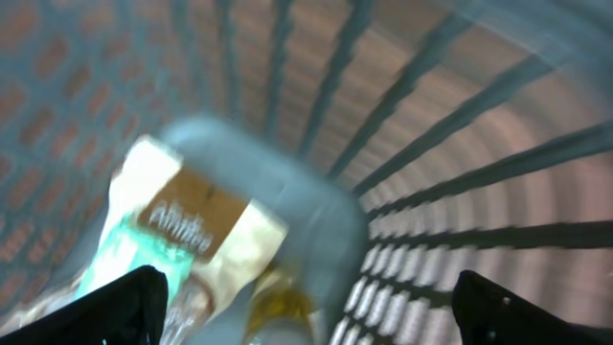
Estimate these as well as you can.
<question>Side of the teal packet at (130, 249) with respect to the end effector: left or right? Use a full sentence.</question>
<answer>To center on the teal packet at (130, 249), the arm must translate left.</answer>
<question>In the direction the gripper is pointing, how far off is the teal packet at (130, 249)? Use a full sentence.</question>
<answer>The approach-axis offset between the TCP and the teal packet at (130, 249) is 10.2 centimetres.</answer>
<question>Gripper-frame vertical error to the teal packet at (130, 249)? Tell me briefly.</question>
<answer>Move the gripper 7.3 centimetres down.</answer>
